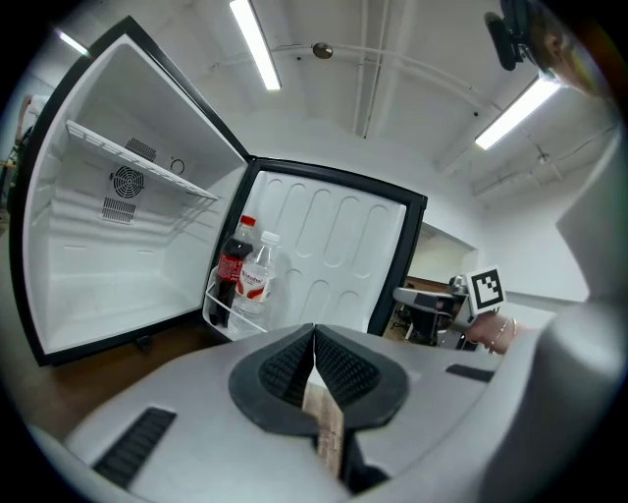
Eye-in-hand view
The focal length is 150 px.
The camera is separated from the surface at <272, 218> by 0.3 m.
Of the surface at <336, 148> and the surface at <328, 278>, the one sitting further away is the surface at <336, 148>.
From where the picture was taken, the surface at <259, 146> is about 2.7 m away.
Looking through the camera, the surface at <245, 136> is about 2.7 m away.
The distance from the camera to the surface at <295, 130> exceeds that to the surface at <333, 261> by 2.3 m.
